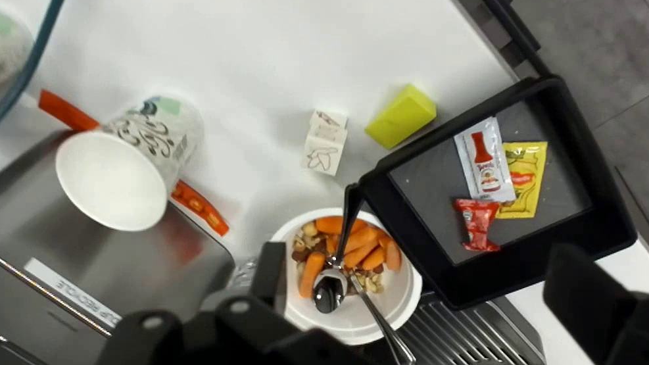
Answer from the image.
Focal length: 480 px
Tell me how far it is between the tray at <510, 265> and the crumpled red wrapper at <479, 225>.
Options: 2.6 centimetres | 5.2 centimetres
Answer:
5.2 centimetres
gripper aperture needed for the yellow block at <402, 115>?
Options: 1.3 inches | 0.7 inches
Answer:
1.3 inches
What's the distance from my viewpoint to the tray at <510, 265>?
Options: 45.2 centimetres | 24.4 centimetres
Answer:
45.2 centimetres
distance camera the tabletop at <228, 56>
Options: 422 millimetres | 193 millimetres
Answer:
422 millimetres
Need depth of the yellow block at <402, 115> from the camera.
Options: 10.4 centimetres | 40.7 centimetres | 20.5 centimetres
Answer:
40.7 centimetres
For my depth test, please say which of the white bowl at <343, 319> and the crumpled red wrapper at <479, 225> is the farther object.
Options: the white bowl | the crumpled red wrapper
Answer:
the white bowl
